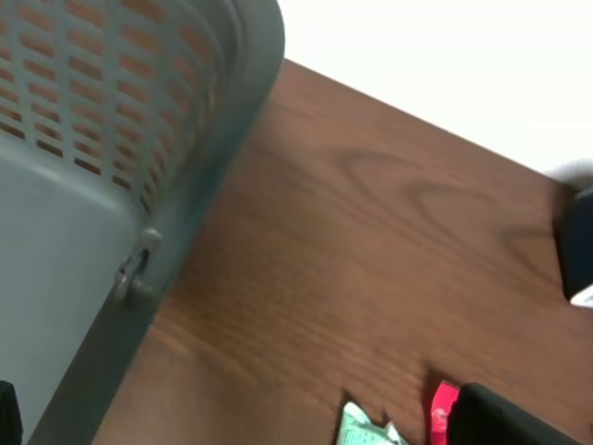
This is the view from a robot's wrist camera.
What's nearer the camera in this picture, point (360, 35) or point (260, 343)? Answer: point (260, 343)
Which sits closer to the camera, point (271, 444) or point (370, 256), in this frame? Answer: point (271, 444)
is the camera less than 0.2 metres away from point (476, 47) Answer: No
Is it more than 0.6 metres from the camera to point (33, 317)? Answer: No
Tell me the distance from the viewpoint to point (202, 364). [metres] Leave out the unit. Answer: 0.428
